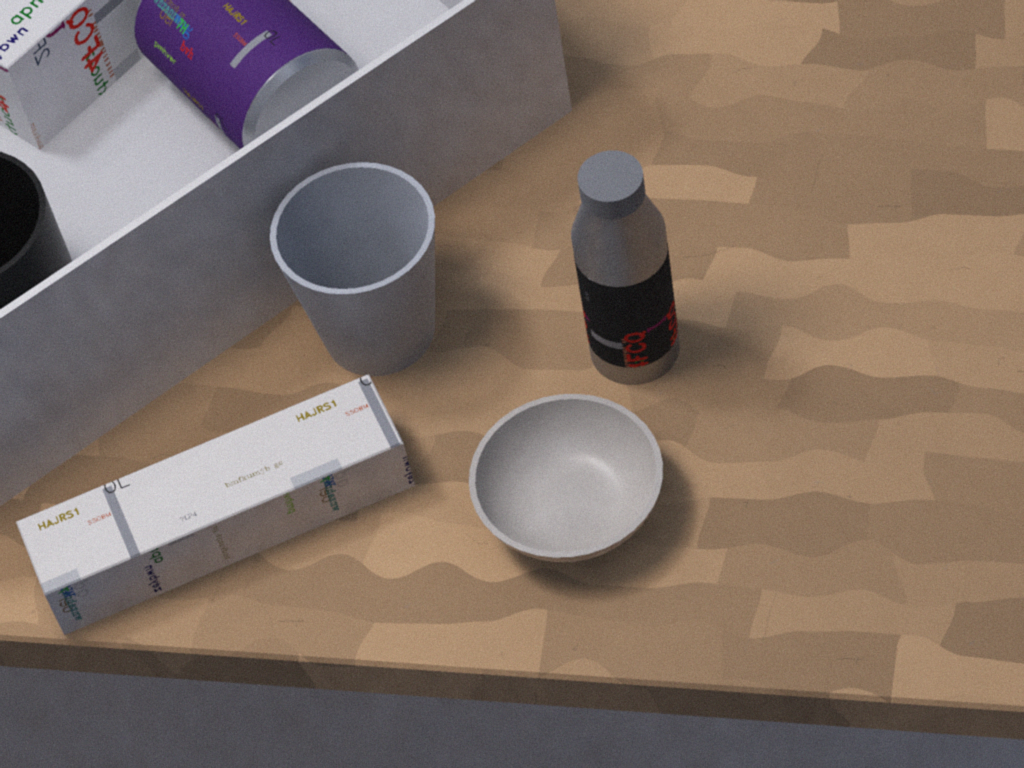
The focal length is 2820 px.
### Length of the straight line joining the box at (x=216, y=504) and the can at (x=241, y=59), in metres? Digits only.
0.25

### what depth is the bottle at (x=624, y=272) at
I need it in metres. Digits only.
1.31

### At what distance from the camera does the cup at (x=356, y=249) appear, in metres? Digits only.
1.41

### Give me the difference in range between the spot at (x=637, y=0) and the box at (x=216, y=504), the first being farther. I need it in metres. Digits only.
0.20

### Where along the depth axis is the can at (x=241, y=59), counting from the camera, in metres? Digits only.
1.44

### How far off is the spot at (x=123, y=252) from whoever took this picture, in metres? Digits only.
1.32

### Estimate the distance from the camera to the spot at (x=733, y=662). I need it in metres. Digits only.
1.29

